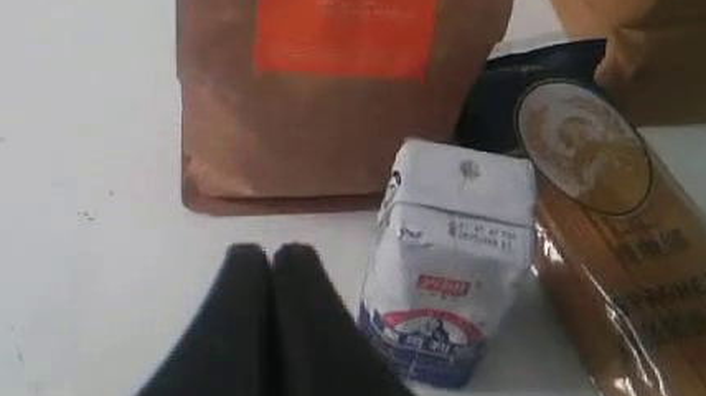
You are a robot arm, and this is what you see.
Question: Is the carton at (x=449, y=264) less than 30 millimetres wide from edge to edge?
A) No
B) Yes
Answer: A

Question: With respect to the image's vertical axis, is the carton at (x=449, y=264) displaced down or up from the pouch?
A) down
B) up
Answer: A

